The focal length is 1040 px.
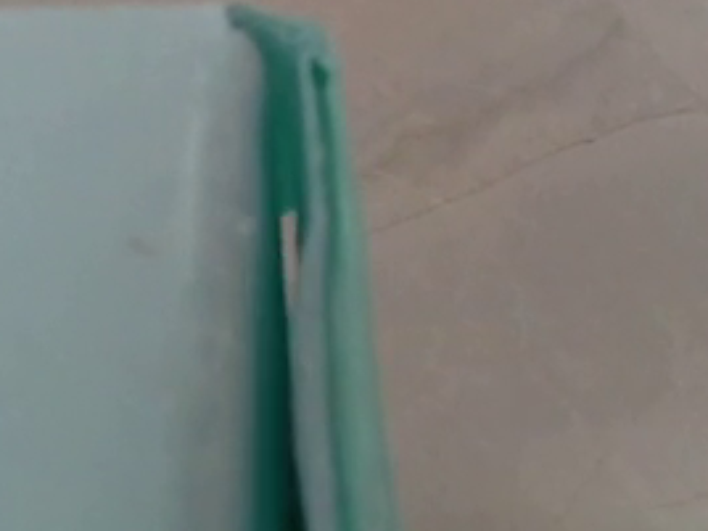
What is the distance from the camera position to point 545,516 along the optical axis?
0.645ft

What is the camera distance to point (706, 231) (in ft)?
0.66

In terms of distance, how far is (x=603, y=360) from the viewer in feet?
0.66

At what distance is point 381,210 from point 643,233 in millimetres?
54

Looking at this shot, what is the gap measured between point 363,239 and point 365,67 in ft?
0.14

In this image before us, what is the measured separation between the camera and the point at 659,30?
0.704ft

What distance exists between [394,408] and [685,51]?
3.64 inches

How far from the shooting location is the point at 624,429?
0.20 metres

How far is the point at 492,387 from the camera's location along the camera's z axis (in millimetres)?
206

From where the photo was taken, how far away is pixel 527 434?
20.2 centimetres

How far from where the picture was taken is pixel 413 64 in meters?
0.23

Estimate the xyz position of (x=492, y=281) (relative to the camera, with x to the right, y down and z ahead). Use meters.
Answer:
(0.027, 0.003, 0.212)

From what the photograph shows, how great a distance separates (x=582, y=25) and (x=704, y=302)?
0.210ft

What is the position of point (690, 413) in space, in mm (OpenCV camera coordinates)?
(60, 27, 193)

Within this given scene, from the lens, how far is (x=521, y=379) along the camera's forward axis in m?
0.20

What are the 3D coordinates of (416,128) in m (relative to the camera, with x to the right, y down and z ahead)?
(0.013, -0.030, 0.227)
